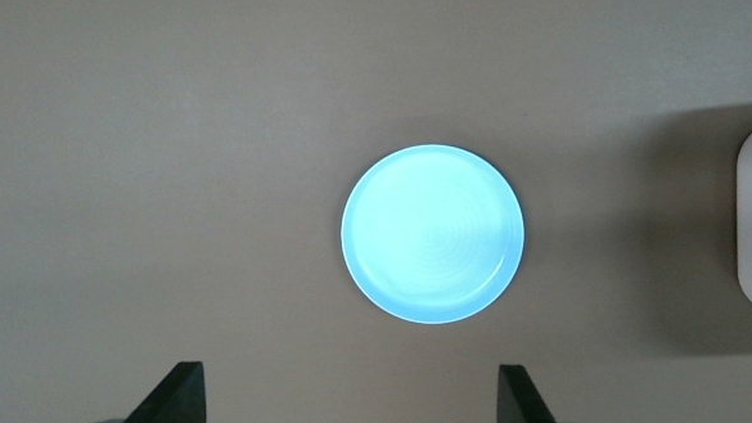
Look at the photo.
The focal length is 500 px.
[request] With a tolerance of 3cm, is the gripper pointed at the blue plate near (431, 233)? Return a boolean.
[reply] False
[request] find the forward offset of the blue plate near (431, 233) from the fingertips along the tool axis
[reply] 354mm from the fingertips.
